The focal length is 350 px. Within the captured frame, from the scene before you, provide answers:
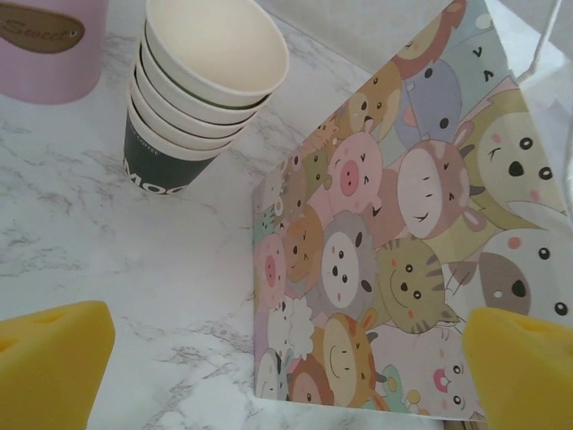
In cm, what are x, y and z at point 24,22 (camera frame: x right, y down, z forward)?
(-17.7, -12.9, 23.6)

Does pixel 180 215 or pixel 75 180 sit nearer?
pixel 75 180

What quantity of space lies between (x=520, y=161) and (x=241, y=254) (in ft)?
0.857

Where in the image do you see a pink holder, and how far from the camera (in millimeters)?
(49, 46), 258 millimeters

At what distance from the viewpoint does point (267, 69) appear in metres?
0.233

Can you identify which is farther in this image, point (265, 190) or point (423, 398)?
point (265, 190)

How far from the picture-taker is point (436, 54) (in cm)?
20.0

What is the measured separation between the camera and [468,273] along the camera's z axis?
0.162 meters

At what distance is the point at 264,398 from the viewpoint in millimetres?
301

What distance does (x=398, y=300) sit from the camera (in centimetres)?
19.3

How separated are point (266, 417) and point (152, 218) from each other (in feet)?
0.681

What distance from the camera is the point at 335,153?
266 millimetres

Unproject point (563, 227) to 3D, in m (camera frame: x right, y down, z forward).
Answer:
(0.108, 0.005, 0.134)

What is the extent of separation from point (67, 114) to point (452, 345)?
1.160 ft

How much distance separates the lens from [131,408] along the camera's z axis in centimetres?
26.2

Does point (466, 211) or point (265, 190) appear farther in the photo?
point (265, 190)

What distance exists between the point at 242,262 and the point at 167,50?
0.727ft

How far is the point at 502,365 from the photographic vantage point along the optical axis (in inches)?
3.10
